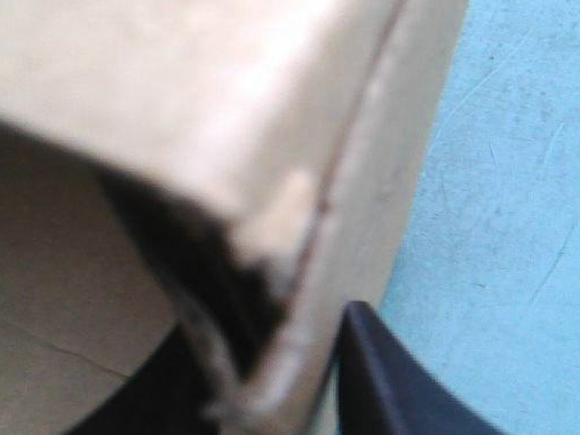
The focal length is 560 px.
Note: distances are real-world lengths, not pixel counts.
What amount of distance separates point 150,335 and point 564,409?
0.542 ft

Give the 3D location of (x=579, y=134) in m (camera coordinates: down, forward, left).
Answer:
(-0.039, 0.271, -0.136)

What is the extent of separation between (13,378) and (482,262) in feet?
0.664

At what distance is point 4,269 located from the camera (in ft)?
0.833

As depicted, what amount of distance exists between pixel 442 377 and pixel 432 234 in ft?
0.200

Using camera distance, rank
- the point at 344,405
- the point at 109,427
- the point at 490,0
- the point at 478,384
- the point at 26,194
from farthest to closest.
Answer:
the point at 490,0 > the point at 26,194 > the point at 478,384 > the point at 344,405 > the point at 109,427

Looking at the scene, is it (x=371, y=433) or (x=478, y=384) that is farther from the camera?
(x=478, y=384)

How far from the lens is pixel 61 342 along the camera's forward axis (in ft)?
0.785

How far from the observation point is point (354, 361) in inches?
3.95

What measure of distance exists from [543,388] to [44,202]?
0.231 meters

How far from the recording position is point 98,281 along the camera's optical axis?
249 mm

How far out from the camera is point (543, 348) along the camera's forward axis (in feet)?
0.766

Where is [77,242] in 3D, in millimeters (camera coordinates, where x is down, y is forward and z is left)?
(11, 257, 97)

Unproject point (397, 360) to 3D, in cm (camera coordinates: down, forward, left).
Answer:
(2.3, 9.5, -1.8)

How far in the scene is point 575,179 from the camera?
0.262 metres

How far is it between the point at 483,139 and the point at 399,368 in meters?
0.205

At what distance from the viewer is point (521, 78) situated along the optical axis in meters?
0.286

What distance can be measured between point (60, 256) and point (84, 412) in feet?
0.227

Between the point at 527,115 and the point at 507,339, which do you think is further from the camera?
the point at 527,115

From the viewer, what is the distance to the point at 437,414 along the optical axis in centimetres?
7.9

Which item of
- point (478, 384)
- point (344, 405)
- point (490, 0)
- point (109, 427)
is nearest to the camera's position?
point (109, 427)

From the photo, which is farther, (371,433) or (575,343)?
(575,343)

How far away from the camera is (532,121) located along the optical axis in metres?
0.275
